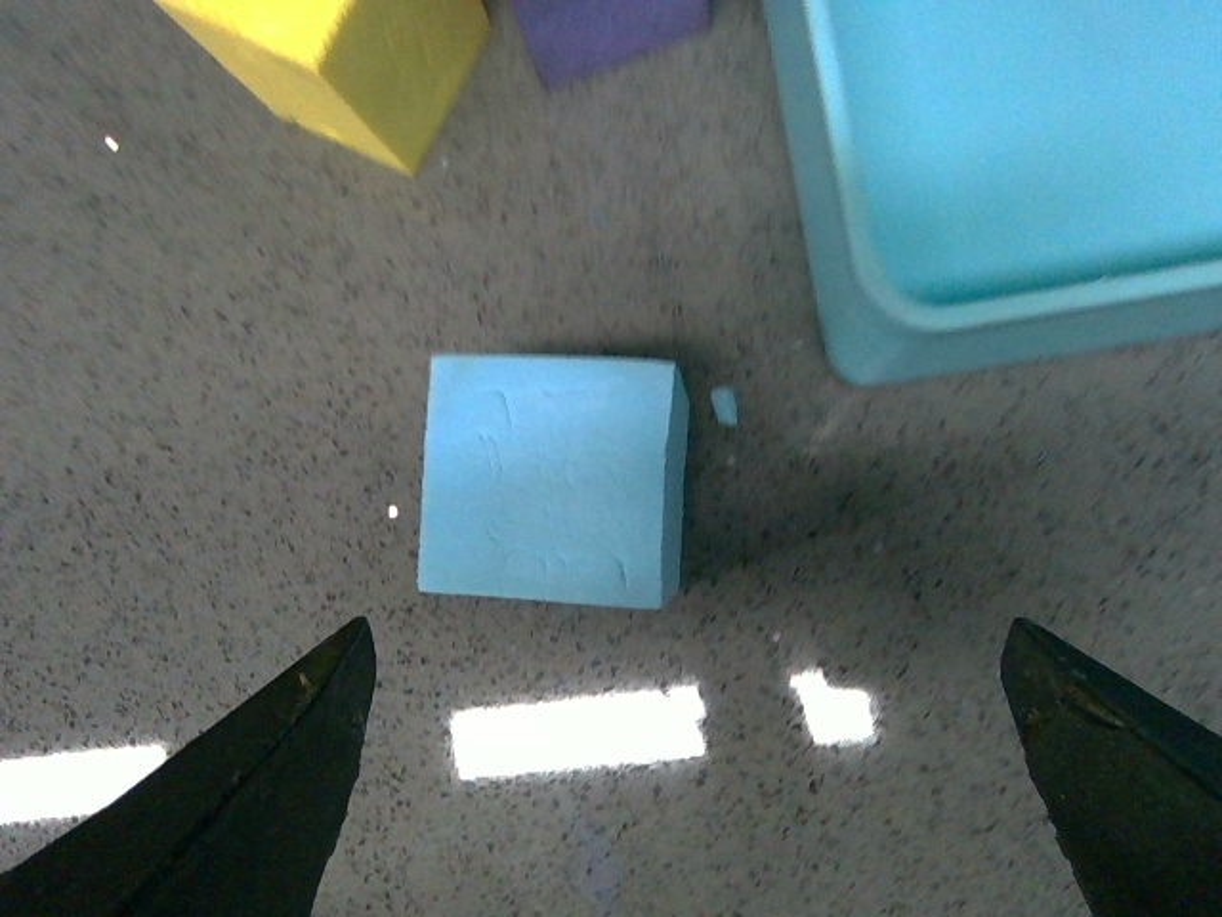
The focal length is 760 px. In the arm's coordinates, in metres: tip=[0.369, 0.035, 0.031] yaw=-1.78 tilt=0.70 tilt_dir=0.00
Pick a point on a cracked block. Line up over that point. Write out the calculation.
Cracked block: pixel (554, 453)
Going straight down, the gripper lands at: (711, 611)
Error right in the picture ≈ -0.035 m
Error up in the picture ≈ 0.038 m
Picture right, in the arm's axes = (cos(yaw), sin(yaw)) = (cos(-1.78), sin(-1.78)) = (-0.208, -0.978)
Picture up, in the arm's axes = (-sin(yaw), cos(yaw)) = (0.978, -0.208)
Move = error right × picture right + error up × picture up = -0.035 × (-0.208, -0.978) + 0.038 × (0.978, -0.208) = (0.044, 0.026) m
New position = tip + move = (0.369, 0.035) + (0.044, 0.026) = (0.413, 0.061) m
Length of the move = √(0.044² + 0.026²) = 0.051 m
Lined up before the move (within 0.02 m)? 0.051 ≥ 0.02, so no
